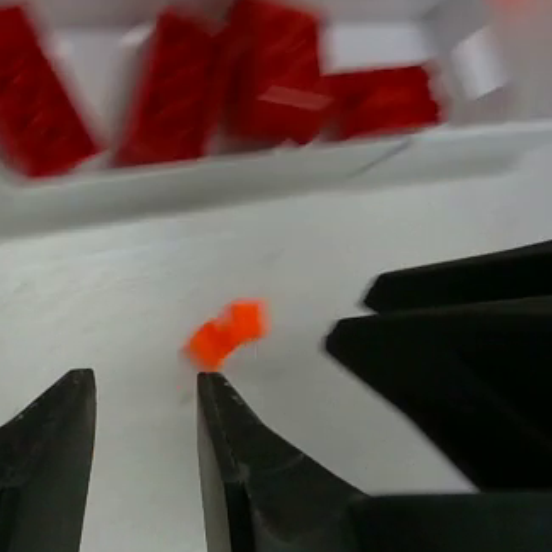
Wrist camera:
Prompt: To centre the white tray at (87, 11) in the frame, would a right or left pan of the camera help?
Response: left

Prompt: If you faced the camera, which of your ears, left or right, would be farther from the red lego at (19, 99)?
Response: left

